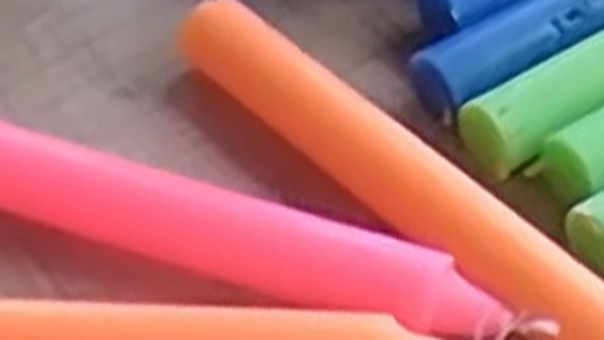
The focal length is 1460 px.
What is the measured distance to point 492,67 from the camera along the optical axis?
35.6cm

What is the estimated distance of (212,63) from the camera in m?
0.35

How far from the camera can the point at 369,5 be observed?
0.39m

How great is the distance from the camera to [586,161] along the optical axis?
13.19 inches

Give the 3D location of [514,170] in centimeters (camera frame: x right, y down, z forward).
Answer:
(5.0, 0.0, 34.6)

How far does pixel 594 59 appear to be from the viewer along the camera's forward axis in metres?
0.36

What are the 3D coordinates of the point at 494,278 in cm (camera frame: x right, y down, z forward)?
(4.1, 2.3, 31.2)

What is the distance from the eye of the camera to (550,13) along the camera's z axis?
0.36 metres

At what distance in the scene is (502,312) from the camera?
12.23 inches

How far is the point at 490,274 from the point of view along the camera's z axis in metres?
0.31

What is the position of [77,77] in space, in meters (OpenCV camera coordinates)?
(-0.058, -0.024, 0.374)

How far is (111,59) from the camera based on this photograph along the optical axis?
37.9 centimetres
